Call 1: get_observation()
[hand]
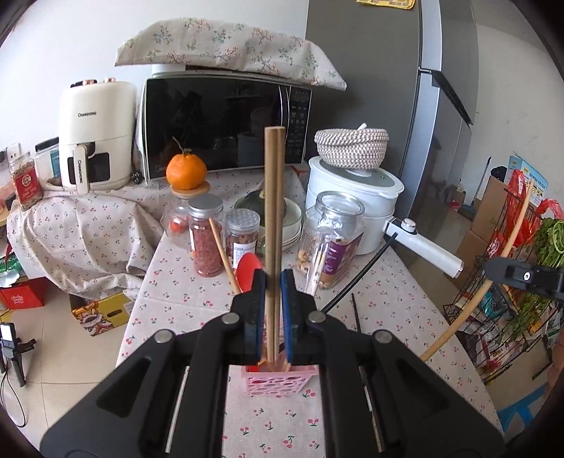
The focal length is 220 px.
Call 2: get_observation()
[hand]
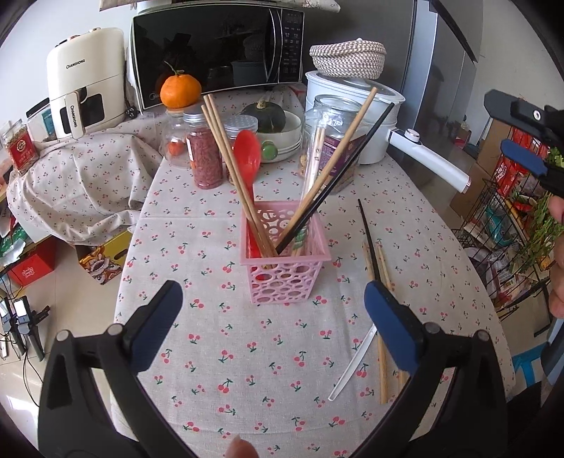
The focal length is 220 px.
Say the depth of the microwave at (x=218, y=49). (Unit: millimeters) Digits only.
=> 380
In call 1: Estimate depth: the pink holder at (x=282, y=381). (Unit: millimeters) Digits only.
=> 181
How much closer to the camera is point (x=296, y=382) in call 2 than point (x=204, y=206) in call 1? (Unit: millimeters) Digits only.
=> 139
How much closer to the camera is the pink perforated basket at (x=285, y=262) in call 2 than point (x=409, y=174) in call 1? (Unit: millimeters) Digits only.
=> 344
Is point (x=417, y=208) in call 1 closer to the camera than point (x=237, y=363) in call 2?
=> No
